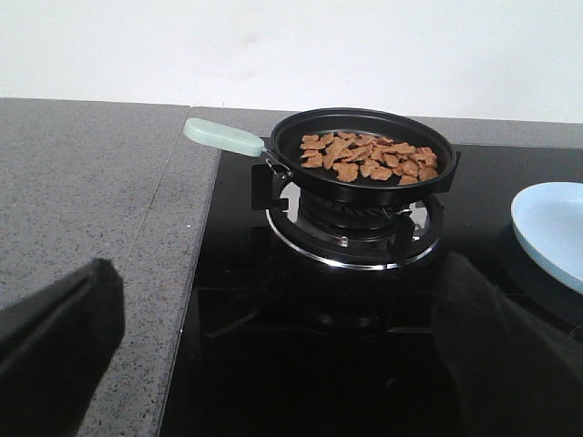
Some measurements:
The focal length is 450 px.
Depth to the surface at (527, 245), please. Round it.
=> 0.41 m
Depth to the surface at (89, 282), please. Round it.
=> 0.08 m
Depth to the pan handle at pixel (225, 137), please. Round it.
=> 0.35 m
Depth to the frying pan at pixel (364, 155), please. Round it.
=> 0.42 m
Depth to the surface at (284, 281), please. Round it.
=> 0.38 m
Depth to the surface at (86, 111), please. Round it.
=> 0.64 m
